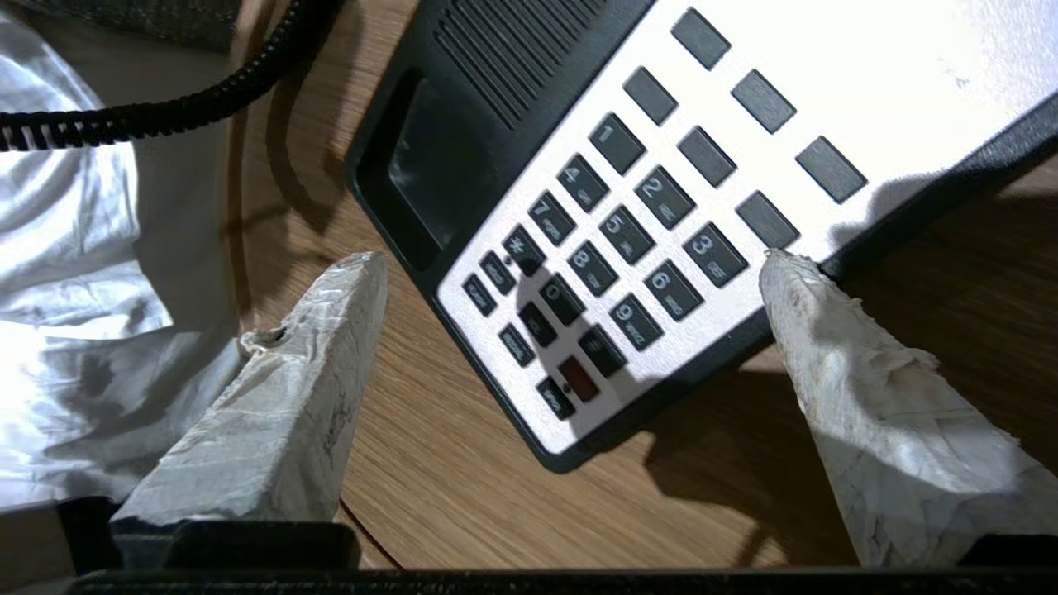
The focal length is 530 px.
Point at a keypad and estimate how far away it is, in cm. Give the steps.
Position in the image: (622, 230)
Opposite edges: (610, 215), (642, 255)
Apparent span = √((642 − 610)² + (255 − 215)²) = 51 px
Physical span ≈ 1.4 cm
Distance from the camera = focal length × physical span ÷ apparent span = 530 × 1.4 ÷ 51 = 14.5 cm
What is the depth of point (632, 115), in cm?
13.6
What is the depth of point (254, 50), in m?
0.283
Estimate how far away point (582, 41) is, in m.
0.139
